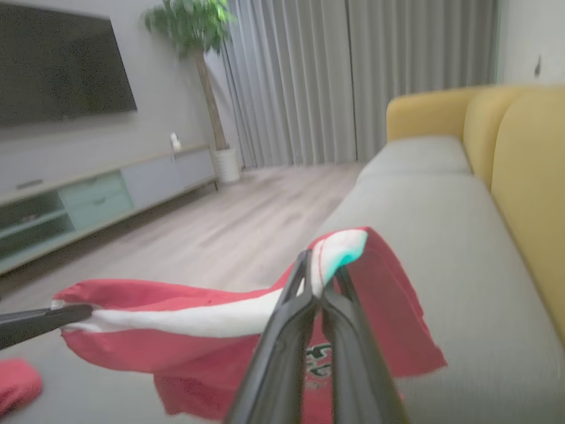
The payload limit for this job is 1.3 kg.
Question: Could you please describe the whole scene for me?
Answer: A gripper is holding a red and white piece of fabric in a living room, with another dark tool tip touching the fabric at the left. A long sofa with grey seats and yellow backrests is on the right, while a television and a low cabinet are on the left. A potted plant stands near grey curtains in the background.

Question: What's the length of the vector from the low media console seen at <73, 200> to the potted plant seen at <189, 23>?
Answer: About 2.05 m, straight-line.

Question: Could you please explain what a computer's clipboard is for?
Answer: It temporarily holds copied or cut data so that it can be pasted elsewhere.

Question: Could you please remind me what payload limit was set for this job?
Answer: 1.3 kg

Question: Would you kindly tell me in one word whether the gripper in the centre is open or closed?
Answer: Closed

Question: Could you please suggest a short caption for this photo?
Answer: Gripper holding cloth in a living room

